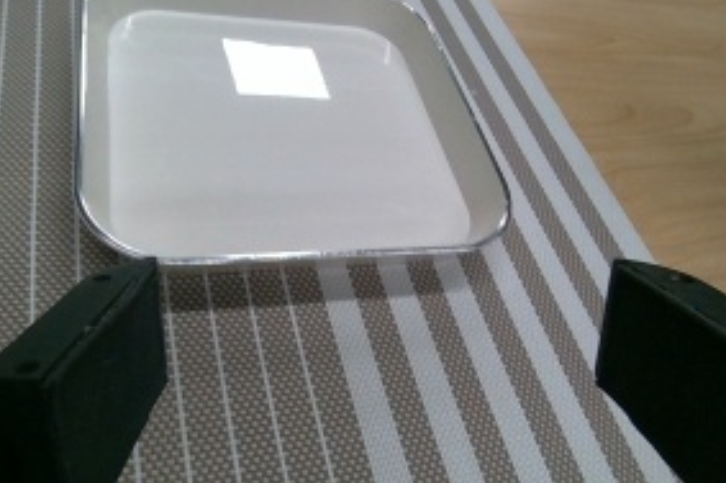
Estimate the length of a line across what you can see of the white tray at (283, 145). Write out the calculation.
Actual span: about 15.2 cm
Edges: (80, 115), (470, 115)
Span in pixels = 470 - 80 = 390 px
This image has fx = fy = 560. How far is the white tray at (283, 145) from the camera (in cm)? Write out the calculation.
Depth = focal length * actual span / span in pixels = 560 * 15.2 / 390 = 21.8 cm
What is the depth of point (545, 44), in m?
0.315
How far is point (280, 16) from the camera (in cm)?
26.4
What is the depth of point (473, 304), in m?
0.201
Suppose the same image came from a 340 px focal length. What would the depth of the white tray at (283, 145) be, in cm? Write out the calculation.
Depth = focal length * actual span / span in pixels = 340 * 15.2 / 390 = 13.3 cm
